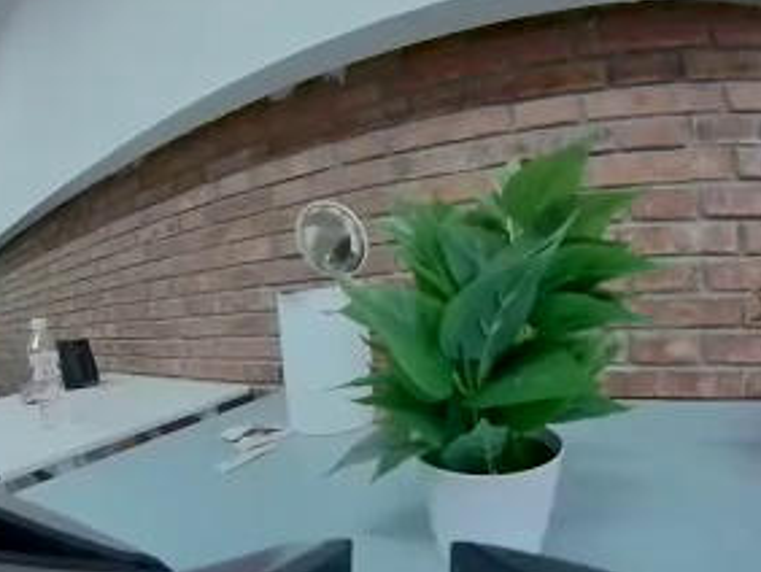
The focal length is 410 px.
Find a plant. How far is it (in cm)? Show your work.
Pixel: (492, 349)
Edge pixels: (346, 308), (629, 312)
Apparent span = √((629 - 346)² + (312 - 308)²) = 283 px
Real span ≈ 15.5 cm
Distance from the camera = focal length × real span / apparent span = 410 × 15.5 / 283 = 22.5 cm
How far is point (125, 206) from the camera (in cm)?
110.3
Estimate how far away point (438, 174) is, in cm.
69.7
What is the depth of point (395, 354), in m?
0.210
